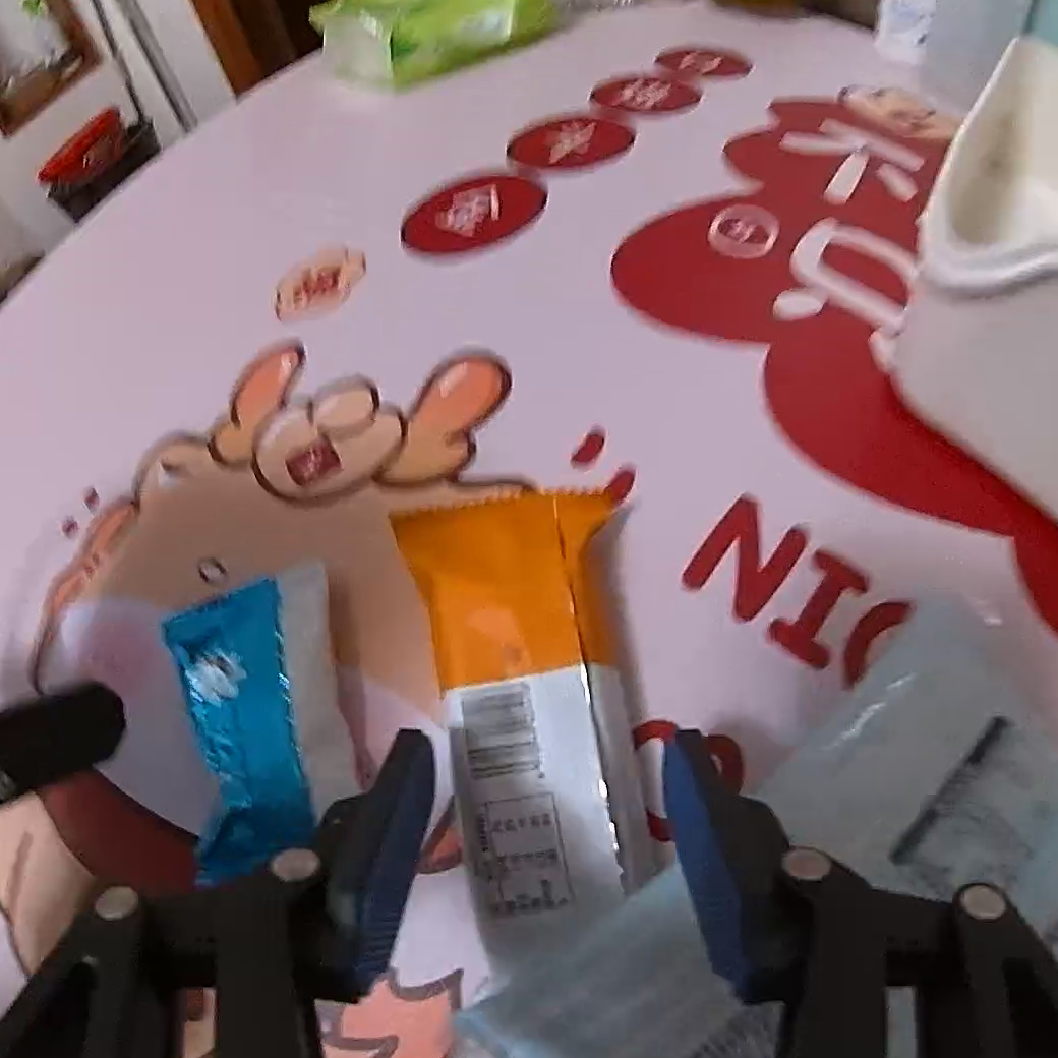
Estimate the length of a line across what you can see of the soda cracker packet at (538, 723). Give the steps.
Actual span ~ 3.8 cm
Edge pixels: (451, 743), (625, 705)
Span in the image = sqrt((625 - 451)**2 + (743 - 705)**2) = 178 px
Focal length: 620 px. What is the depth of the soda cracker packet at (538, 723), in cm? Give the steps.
Depth = focal length * actual span / span in the image = 620 * 3.8 / 178 = 13.2 cm
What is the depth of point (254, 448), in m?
0.186
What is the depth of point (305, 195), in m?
0.242
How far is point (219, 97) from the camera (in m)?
0.839
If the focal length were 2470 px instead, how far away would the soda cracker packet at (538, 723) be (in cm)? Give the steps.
Depth = focal length * actual span / span in the image = 2470 * 3.8 / 178 = 52.7 cm
